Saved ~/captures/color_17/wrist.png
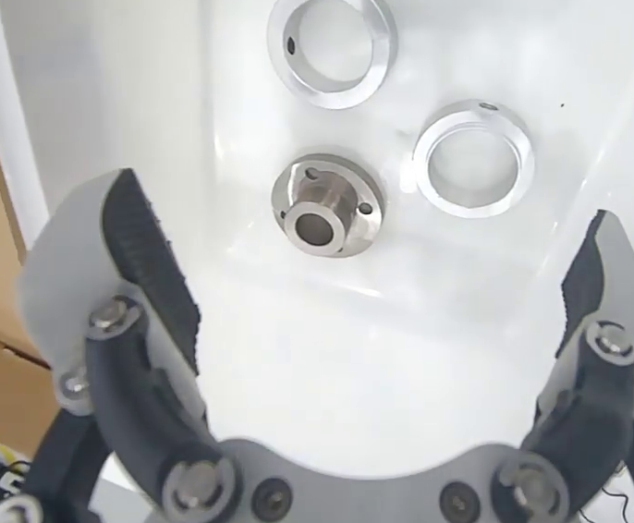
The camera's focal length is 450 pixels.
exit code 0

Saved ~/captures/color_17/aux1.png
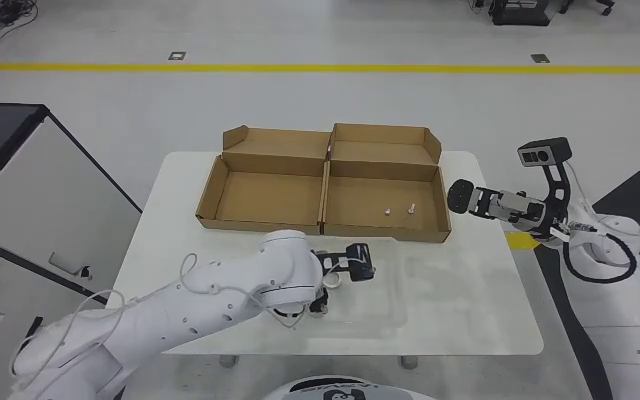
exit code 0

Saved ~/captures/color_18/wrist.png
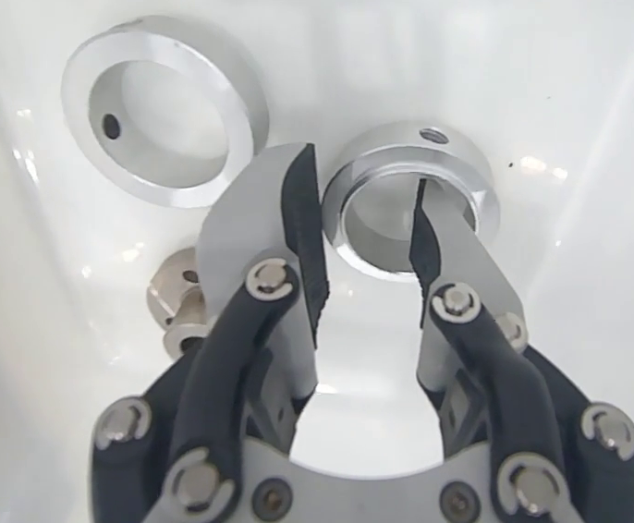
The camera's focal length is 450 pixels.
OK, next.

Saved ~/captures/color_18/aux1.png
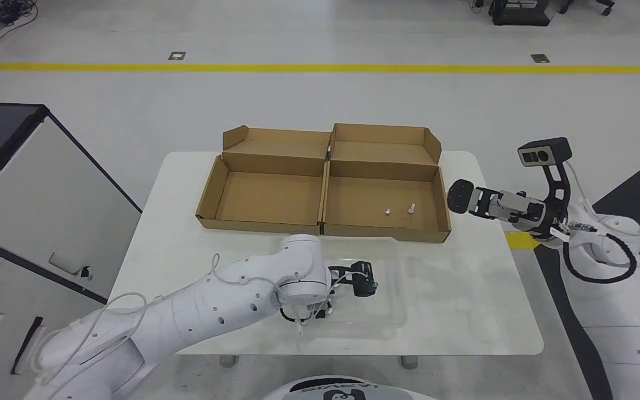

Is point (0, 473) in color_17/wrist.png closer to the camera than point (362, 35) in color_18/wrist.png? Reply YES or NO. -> NO
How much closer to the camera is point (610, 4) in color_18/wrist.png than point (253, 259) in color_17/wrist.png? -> 178 mm
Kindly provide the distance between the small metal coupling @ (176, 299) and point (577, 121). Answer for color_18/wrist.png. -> 141 mm
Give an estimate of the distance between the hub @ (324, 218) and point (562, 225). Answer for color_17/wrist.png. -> 106 mm
